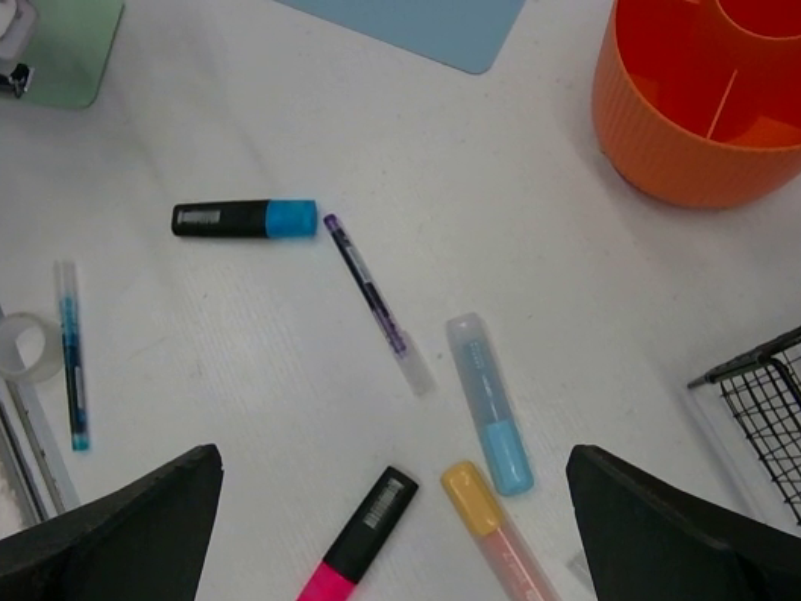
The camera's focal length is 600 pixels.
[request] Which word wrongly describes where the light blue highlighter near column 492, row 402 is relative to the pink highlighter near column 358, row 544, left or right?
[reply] Left
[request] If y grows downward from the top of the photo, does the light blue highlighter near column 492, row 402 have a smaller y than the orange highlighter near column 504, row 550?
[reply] Yes
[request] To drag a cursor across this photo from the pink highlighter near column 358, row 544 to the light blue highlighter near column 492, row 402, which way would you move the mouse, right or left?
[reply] Right
